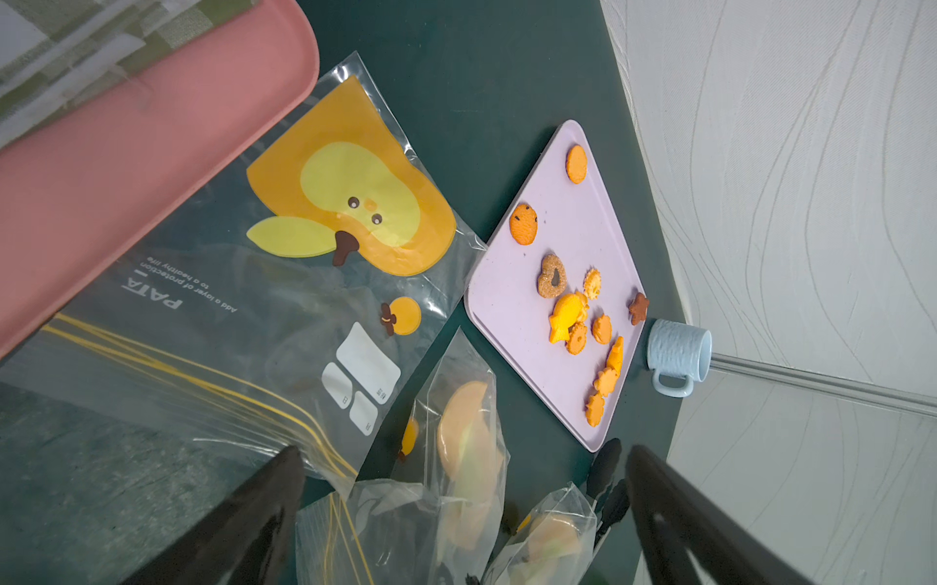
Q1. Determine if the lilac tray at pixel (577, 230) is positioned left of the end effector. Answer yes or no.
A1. No.

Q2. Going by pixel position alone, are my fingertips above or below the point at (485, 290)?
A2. The fingertips appear below the point at (485, 290) in the photo.

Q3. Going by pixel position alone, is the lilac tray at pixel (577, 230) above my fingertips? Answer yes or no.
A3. Yes.

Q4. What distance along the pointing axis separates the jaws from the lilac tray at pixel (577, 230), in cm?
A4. The lilac tray at pixel (577, 230) is 34.8 centimeters ahead.

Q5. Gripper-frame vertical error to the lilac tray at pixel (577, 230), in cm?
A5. In the gripper's own frame, the vertical correction needed to align with the lilac tray at pixel (577, 230) is 4.9 centimeters down.

